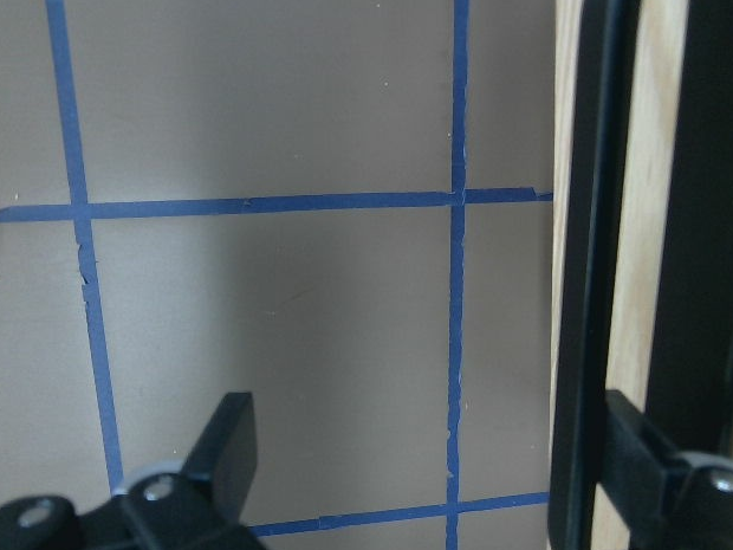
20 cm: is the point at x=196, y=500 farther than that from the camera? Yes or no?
No.

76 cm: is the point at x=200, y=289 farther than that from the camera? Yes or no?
No.

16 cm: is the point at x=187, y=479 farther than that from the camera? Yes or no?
No.

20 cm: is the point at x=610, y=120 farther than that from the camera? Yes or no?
No.

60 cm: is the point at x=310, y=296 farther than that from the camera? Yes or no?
No.

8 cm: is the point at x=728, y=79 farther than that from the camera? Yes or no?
Yes.

